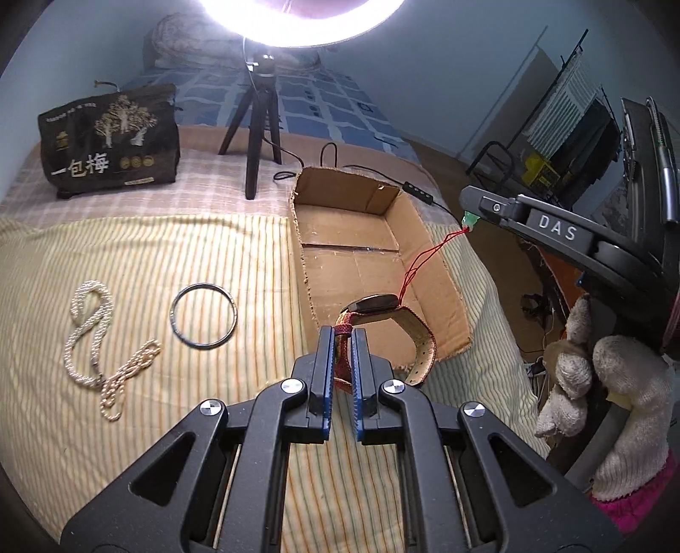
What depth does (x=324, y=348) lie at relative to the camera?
9.9 centimetres

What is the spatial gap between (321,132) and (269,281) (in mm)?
463

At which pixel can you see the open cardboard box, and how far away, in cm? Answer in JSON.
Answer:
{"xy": [405, 225], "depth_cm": 37.2}

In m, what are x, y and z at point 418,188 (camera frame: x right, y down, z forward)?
(0.171, -0.176, 0.541)

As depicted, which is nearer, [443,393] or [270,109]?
[443,393]

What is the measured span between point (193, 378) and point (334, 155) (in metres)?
0.462

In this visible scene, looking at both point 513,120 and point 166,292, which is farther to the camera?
point 513,120

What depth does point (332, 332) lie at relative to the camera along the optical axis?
114mm

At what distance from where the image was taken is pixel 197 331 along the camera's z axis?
0.218 metres

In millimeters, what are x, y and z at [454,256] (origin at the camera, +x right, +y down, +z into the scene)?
(197, -20, 423)

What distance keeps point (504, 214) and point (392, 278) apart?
0.217m

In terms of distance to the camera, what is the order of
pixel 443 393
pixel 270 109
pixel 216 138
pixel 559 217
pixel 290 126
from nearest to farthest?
pixel 559 217, pixel 443 393, pixel 270 109, pixel 216 138, pixel 290 126

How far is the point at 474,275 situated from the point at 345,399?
31.7 centimetres

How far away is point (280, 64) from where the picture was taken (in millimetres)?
790

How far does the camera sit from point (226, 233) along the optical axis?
0.957 feet

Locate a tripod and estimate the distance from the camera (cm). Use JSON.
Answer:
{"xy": [259, 141], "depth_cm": 31.9}

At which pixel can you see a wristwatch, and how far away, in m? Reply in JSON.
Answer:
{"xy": [376, 304], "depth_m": 0.137}

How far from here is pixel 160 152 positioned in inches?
10.44

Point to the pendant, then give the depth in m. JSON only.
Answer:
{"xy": [468, 219], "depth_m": 0.173}

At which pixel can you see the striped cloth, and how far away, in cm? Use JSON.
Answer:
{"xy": [149, 255], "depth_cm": 23.6}

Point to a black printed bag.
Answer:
(111, 141)

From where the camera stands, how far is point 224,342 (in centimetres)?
22.3

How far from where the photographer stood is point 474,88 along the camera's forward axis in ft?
4.551
